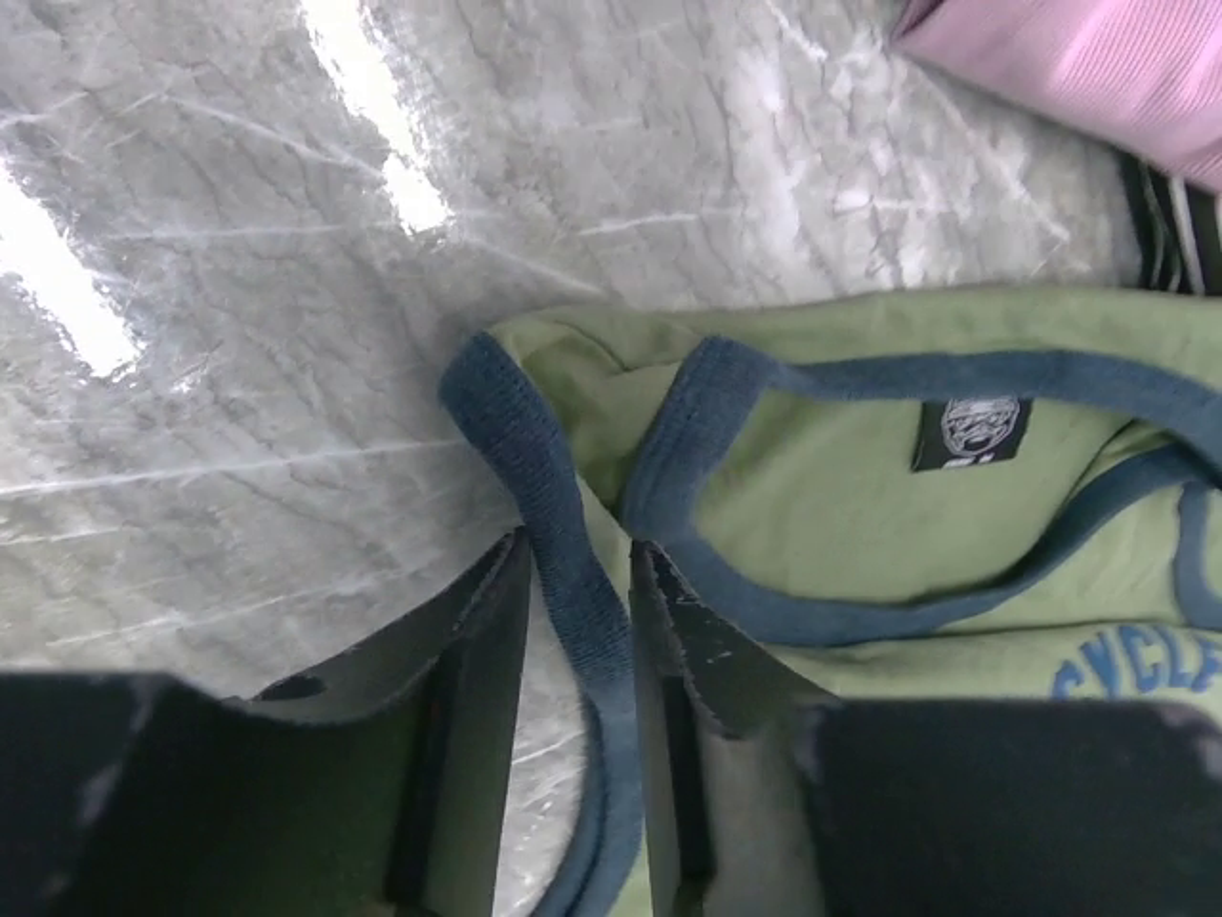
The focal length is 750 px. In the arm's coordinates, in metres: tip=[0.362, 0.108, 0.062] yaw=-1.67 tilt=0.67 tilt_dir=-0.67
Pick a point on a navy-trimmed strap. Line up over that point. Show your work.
Navy-trimmed strap: pixel (556, 480)
Where the gripper would land: (547, 515)
Offset right in the image ~ 0.003 m
Offset up in the image ~ 0.007 m
Image right, in the arm's axes = (cos(yaw), sin(yaw)) = (cos(-1.67), sin(-1.67)) = (-0.099, -0.995)
Image up, in the arm's axes = (-sin(yaw), cos(yaw)) = (0.995, -0.099)
Move = offset right * image right + offset up * image up = 0.003 * (-0.099, -0.995) + 0.007 * (0.995, -0.099) = (0.007, -0.004) m
Goal = tip + move = (0.362, 0.108) + (0.007, -0.004) = (0.369, 0.104) m
Length of the move = sqrt(0.007**2 + (-0.004)**2) = 0.008 m
Already lined up (within 0.02 m)? 0.008 < 0.02, so yes
